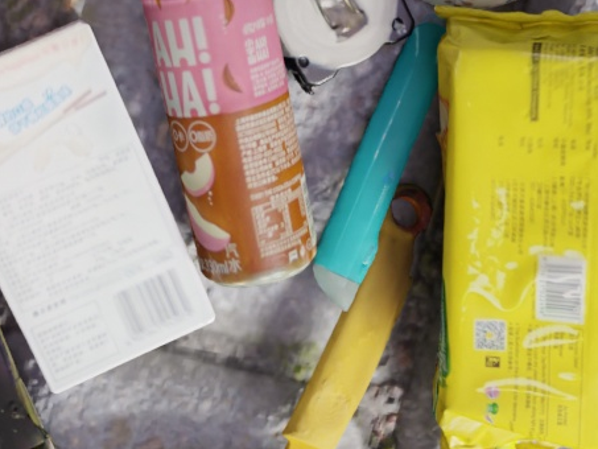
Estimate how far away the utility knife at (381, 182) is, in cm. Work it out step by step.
Edges: (443, 22), (326, 295)
Actual size parallel to the image plane ≈ 14.7 cm
Size in pixels = √((443 − 326)² + (295 − 22)²) = 297 px
Focal length ≈ 1210 px
Distance = focal length × actual size ÷ size in pixels = 1210 × 14.7 ÷ 297 = 59.9 cm
